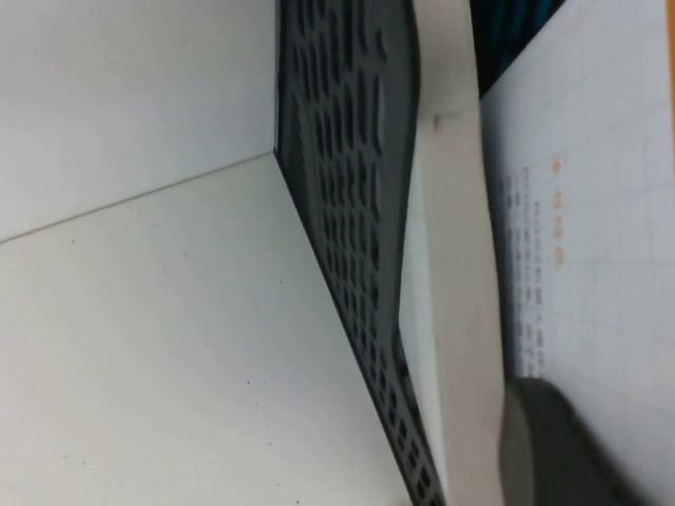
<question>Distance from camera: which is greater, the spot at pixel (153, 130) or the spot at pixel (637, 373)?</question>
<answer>the spot at pixel (153, 130)</answer>
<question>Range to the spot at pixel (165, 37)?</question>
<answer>around 0.254 m</answer>
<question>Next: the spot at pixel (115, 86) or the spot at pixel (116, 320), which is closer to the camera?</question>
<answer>the spot at pixel (115, 86)</answer>
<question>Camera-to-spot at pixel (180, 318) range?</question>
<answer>around 0.386 m</answer>
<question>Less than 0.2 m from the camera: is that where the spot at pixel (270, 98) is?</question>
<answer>no</answer>
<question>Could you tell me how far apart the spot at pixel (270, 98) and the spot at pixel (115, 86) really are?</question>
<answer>around 0.086 m</answer>
